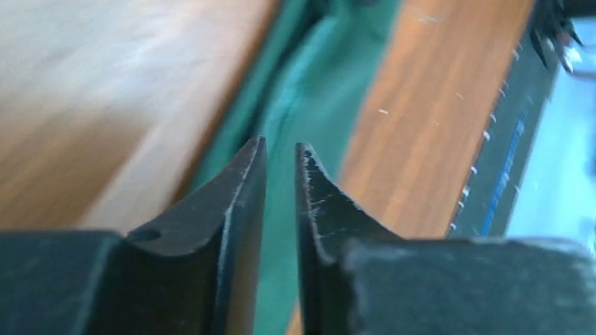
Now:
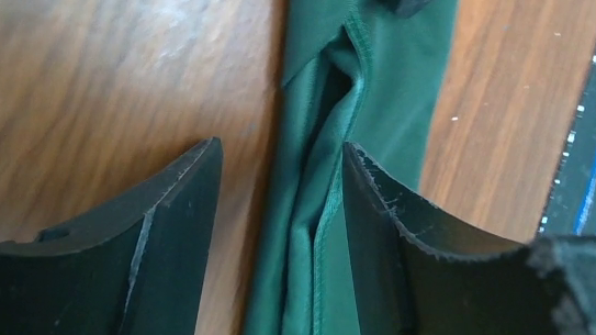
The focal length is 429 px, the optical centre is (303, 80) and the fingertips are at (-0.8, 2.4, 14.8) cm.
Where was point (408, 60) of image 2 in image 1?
[359, 39]
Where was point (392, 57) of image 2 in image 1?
[348, 32]
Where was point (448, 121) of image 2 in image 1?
[378, 111]
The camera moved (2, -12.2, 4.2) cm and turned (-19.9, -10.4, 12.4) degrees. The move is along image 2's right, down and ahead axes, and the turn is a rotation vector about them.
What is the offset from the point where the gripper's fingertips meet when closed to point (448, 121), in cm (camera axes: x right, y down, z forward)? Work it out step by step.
Match in image 1: (378, 111)
Lens distortion: small
With the camera's turn undone = (378, 111) rotated by (19.9, 10.4, -12.4) degrees = (456, -71)
Disparity in y = -71 - 121 = -192 px
Pixels from centre = -71 - 80 = -151 px
Depth = (focal length * move down - pixels from centre * move ahead) / disparity = (429 * (-12.2) - (-151) * 4.2) / (-192) = (-5233.8 - (-634.2)) / (-192) = -4599.6 / (-192) = 24.0 cm
Right of the camera = (x - centre x) * depth / focal length = (448 - 303) * 24.0 / 429 = 8.1 cm
Down from the camera = (y - centre y) * depth / focal length = (121 - 80) * 24.0 / 429 = 2.3 cm
Offset = (right, down, depth) - fingertips = (8.1, 2.3, 24.0) - (-0.8, 2.4, 14.8) = (8.9, -0.1, 9.2) cm
Would the fingertips close on that exact spot? no
